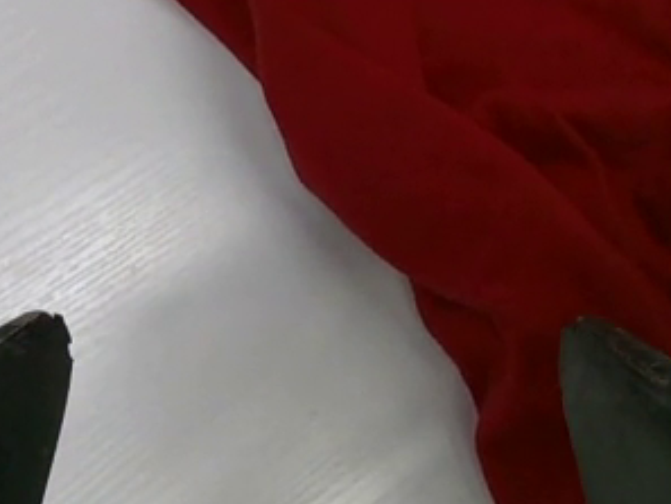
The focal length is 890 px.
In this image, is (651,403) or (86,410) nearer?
(651,403)

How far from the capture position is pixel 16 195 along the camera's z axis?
29.2 cm

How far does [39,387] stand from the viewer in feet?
0.448

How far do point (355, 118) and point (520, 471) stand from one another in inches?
5.21

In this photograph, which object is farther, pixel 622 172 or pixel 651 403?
pixel 622 172

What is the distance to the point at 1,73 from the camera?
29.2cm

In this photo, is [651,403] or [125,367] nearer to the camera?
[651,403]

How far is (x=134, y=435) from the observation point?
0.297 meters

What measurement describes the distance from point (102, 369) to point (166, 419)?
2.7 centimetres

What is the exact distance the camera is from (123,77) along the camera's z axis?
29.7 cm

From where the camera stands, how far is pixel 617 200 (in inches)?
12.14

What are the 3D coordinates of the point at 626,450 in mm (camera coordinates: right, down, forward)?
(39, 26, 116)

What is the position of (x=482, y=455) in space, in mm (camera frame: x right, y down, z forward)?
(51, 70, 305)

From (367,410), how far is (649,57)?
161 millimetres

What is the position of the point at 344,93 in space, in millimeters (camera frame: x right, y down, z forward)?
(3, -50, 278)

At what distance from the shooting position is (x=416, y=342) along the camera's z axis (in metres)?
0.311

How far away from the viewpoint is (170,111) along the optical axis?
30.0 centimetres

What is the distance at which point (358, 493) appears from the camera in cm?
30.8

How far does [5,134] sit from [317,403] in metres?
0.138

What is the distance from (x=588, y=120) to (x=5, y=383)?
0.234m

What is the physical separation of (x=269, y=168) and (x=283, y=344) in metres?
0.061
